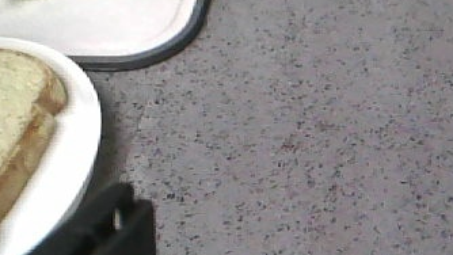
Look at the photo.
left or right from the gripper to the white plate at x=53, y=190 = Left.
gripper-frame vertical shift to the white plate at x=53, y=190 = 111 millimeters down.
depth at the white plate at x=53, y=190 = 327 millimeters.
